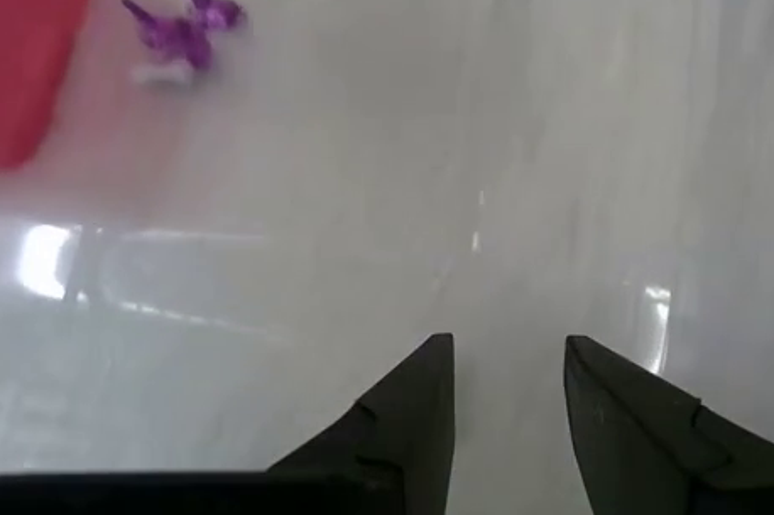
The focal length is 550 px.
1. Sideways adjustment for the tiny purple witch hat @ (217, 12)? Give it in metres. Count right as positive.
-0.109
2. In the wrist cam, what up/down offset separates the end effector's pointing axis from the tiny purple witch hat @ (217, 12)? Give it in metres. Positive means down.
-0.076
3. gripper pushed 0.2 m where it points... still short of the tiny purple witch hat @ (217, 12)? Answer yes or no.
No
